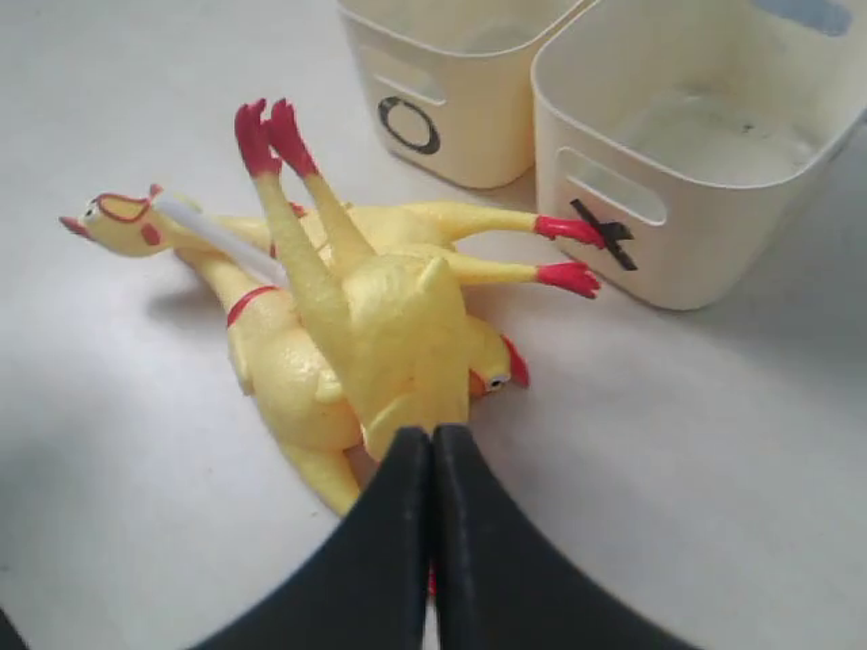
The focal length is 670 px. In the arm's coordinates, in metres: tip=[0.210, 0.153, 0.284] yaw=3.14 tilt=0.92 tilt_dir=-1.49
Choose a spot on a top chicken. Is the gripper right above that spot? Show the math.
Top chicken: pixel (393, 327)
Spot straight below the gripper: (478, 639)
Error right in the picture: about -0.034 m
Error up in the picture: about 0.129 m
Picture right, in the arm's axes = (cos(yaw), sin(yaw)) = (cos(3.14), sin(3.14)) = (-1.000, 0.002)
Picture up, in the arm's axes = (-sin(yaw), cos(yaw)) = (-0.002, -1.000)
Move = error right * picture right + error up * picture up = -0.034 * (-1.000, 0.002) + 0.129 * (-0.002, -1.000) = (0.034, -0.129) m
Goal = tip + move = (0.210, 0.153) + (0.034, -0.129) = (0.244, 0.024) m
Distance to move = sqrt(0.034^2 + (-0.129)^2) = 0.133 m
Lined up (within 0.02 m)? 0.133 >= 0.02, so no
